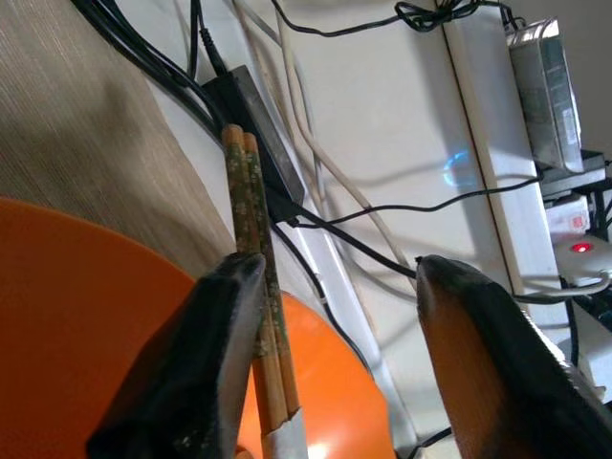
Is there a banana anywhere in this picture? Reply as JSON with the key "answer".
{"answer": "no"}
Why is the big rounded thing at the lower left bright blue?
It's orange, not blue.
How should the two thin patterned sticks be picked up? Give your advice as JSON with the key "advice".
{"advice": "Grip both sticks together gently around the middle so they don't slip apart or snap."}
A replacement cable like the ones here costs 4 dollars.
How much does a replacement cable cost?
4 dollars
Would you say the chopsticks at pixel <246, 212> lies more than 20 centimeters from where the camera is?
no
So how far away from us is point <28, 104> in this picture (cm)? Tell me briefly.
Point <28, 104> sits about 14.2 centimeters away.
